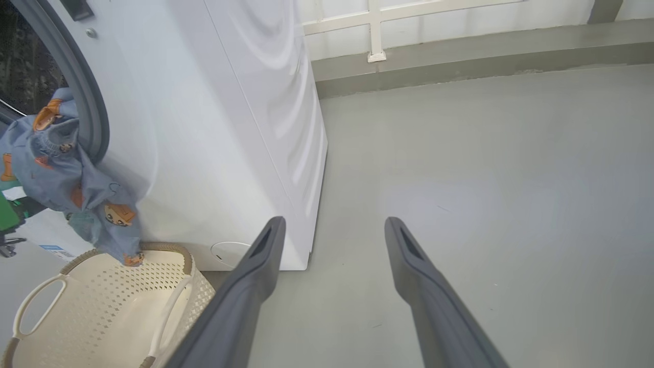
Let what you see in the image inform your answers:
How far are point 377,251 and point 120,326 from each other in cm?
51.9

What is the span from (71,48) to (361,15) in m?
0.83

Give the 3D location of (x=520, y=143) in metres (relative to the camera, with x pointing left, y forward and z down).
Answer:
(-0.468, 0.599, -0.103)

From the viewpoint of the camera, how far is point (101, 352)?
43.3 centimetres

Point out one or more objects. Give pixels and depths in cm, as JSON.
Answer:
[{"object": "white railing", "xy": [376, 30], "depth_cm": 85.0}, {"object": "basket", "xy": [118, 302], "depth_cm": 48.2}, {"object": "small round cap", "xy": [229, 253], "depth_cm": 42.5}, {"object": "clothes", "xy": [66, 168], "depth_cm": 28.4}, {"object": "grey gasket", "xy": [94, 112], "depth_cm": 26.3}]

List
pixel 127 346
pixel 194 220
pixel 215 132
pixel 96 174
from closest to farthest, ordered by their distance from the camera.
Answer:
pixel 215 132 → pixel 96 174 → pixel 194 220 → pixel 127 346

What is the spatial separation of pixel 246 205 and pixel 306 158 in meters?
0.19

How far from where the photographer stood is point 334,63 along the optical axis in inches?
39.01

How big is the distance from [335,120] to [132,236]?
2.156 ft

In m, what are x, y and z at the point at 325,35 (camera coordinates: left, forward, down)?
(0.010, 0.939, -0.570)

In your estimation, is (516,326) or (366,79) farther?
(366,79)

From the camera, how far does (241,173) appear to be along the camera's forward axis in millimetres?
287

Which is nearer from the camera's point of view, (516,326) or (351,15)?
(516,326)

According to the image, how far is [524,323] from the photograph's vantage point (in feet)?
1.11

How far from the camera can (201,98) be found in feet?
0.74

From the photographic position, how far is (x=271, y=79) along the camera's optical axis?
1.123 ft

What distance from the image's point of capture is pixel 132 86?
0.24 metres

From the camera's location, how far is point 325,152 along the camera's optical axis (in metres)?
0.67
